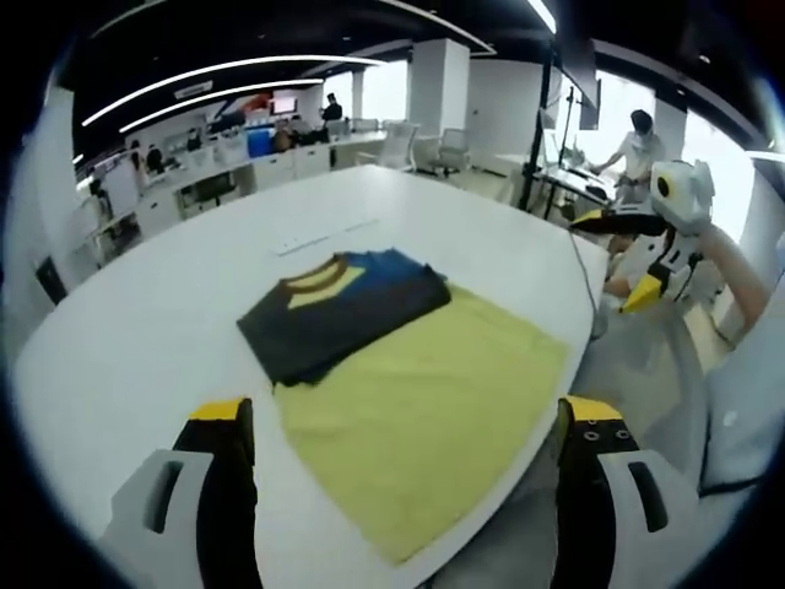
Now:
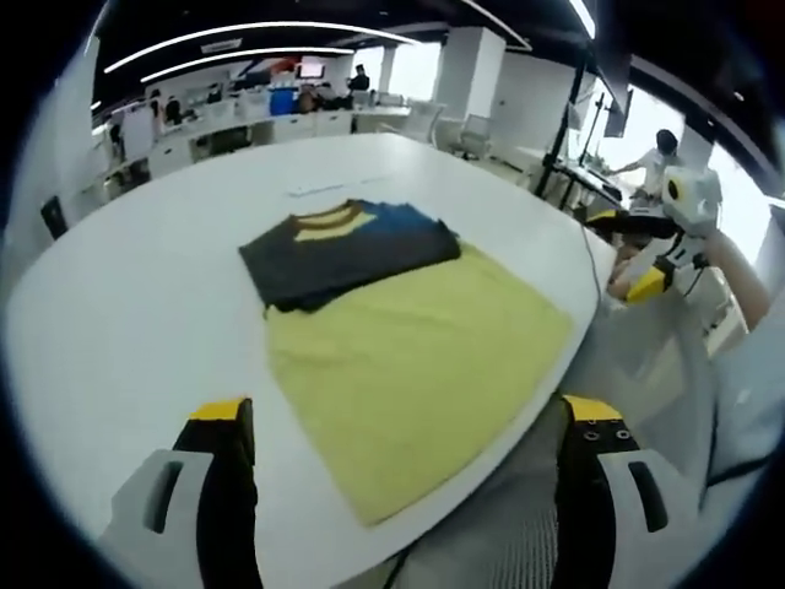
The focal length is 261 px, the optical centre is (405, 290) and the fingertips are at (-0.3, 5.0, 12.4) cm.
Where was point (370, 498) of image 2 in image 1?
[392, 541]
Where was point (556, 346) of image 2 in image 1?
[553, 377]
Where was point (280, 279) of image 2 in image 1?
[281, 352]
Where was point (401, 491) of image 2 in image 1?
[419, 532]
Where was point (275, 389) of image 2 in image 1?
[294, 462]
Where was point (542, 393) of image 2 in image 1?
[543, 425]
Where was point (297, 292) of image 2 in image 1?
[299, 365]
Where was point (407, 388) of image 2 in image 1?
[414, 445]
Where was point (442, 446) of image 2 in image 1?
[451, 490]
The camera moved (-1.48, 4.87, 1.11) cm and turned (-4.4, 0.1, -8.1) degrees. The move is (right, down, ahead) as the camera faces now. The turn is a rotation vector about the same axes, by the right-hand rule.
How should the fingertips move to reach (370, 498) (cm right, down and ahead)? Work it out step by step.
In image 1: (392, 541)
Lens distortion: too large to triangulate
Depth by eye ~ 15.3 cm
Right of the camera ~ -2.7 cm
Down from the camera ~ 16.0 cm
From the fingertips = (right, down, depth) - fingertips = (-2.7, 16.0, 15.3) - (-0.3, 5.0, 12.4) = (-2.4, 11.0, 2.9) cm
If I closed now, would that point be between the fingertips? no
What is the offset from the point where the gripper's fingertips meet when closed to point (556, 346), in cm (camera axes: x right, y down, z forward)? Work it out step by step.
In image 1: (553, 377)
Lens distortion: too large to triangulate
Depth by eye ~ 29.7 cm
Right of the camera ~ 20.0 cm
Down from the camera ~ 7.4 cm
From the fingertips = (right, down, depth) - fingertips = (20.0, 7.4, 29.7) - (-0.3, 5.0, 12.4) = (20.3, 2.4, 17.3) cm
If I closed now, would that point be between the fingertips? no
